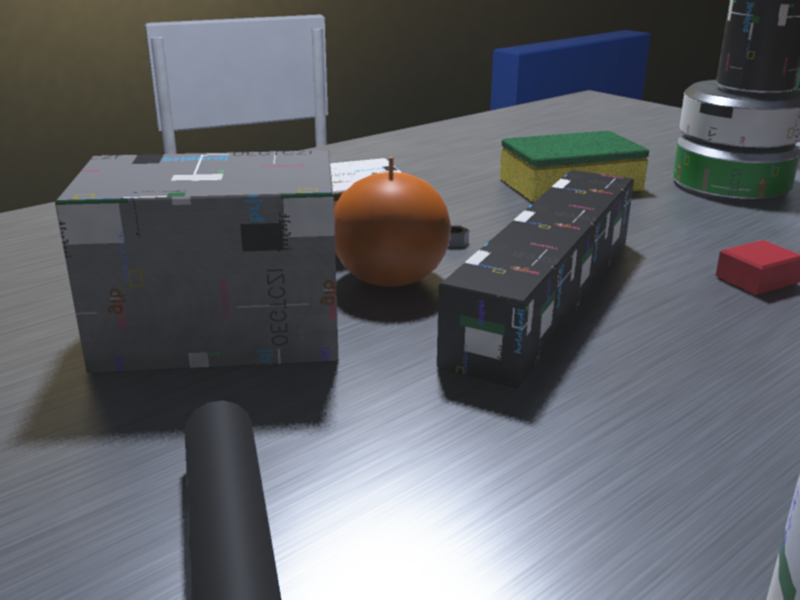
What's the camera's distance to the can at pixel (735, 172)?
A: 31 centimeters
B: 58 centimeters
C: 17 centimeters
D: 108 centimeters
B
Which one is more in the foreground, the box at pixel (202, 260) or the sponge at pixel (567, 153)?
A: the box
B: the sponge
A
Now determine: the spot at (194, 147) or the nut at pixel (458, 236), which is farther from the camera?
A: the spot at (194, 147)
B: the nut at pixel (458, 236)
A
Need depth of the spot at (198, 156) from the camera.
A: 22 centimeters
B: 40 centimeters
B
Tell which is farther away: the spot at (646, 106) or the spot at (292, 231).
A: the spot at (646, 106)
B: the spot at (292, 231)
A
